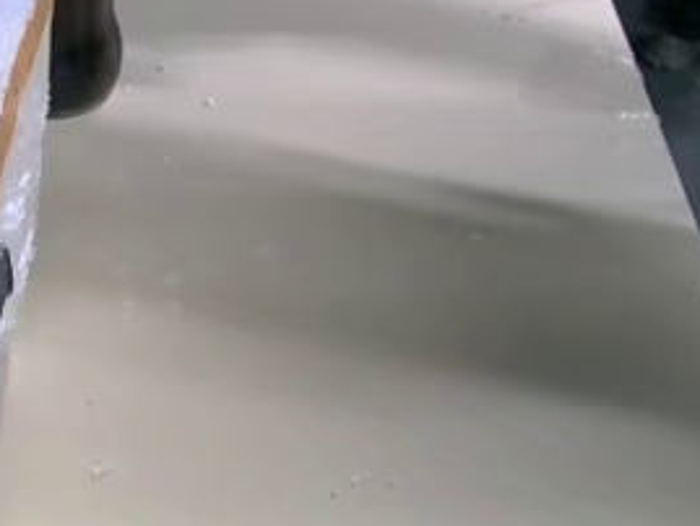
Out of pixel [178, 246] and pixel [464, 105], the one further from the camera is pixel [464, 105].
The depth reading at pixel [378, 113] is 417 mm.
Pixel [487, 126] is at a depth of 424 mm.
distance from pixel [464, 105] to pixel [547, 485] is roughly 189 mm
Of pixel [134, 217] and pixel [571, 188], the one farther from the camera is pixel [571, 188].
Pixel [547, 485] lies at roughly 293 mm from the camera.
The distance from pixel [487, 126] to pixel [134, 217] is 156 mm.
